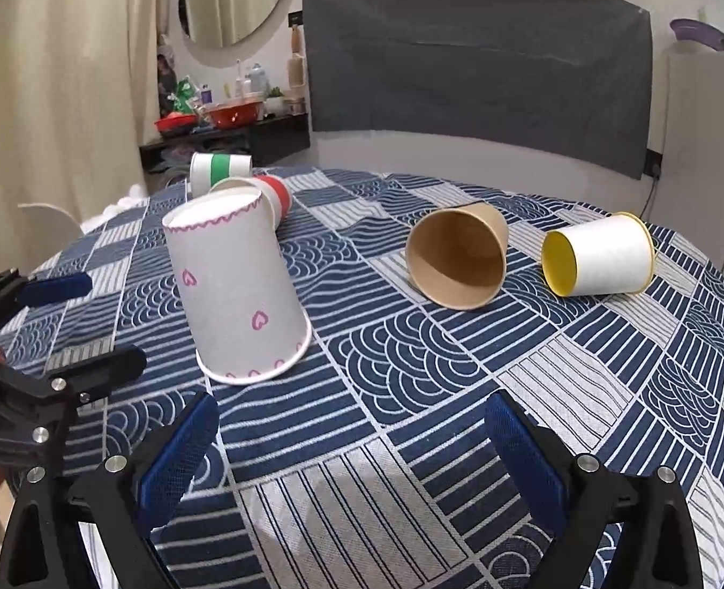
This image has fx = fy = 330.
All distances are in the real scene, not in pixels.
Straight-line distance, the spot at <260, 105> to the spot at <311, 113>: 233 mm.
The range from the camera to the spot at <170, 354> is 187 mm.
The spot at <311, 113> appears at a camera distance of 1031 mm.
The distance between the lens and the spot at <150, 366> is 176 mm.
The spot at <260, 105> has a depth from the camera of 846 mm.
From the lens, the spot at <352, 455> is about 136 mm away.
Comparing the spot at <432, 493> and the spot at <70, 272>, the smaller distance from the camera belongs to the spot at <432, 493>.
The straight-line distance between the spot at <150, 366> and the spot at <170, 354> is 16 mm.
